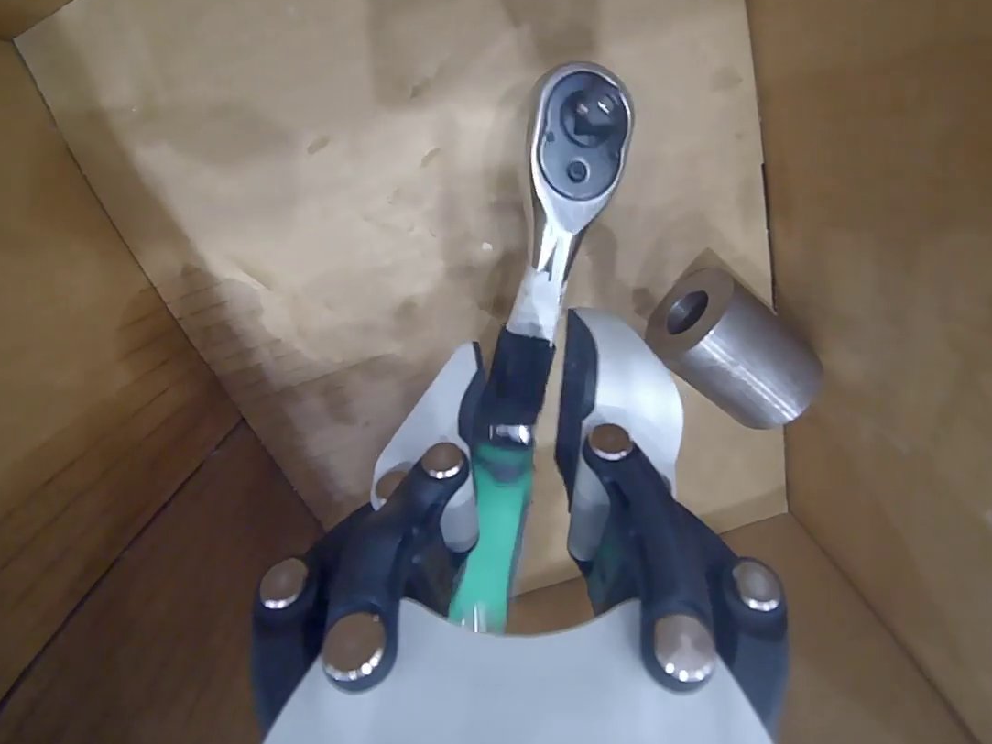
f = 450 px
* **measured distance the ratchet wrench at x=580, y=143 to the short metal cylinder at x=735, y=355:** 8.7 centimeters
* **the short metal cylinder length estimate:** 6.5 centimeters
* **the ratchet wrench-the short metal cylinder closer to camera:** the ratchet wrench
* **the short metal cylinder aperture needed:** 4.1 centimeters
